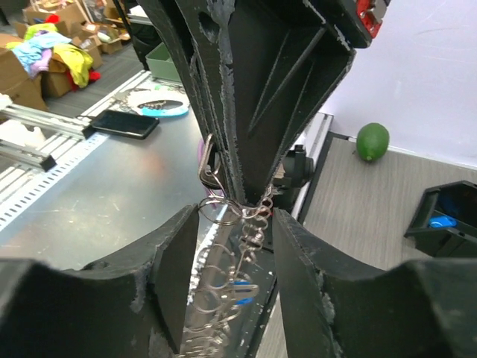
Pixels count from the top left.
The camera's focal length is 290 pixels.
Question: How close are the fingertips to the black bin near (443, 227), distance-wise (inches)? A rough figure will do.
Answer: 15 inches

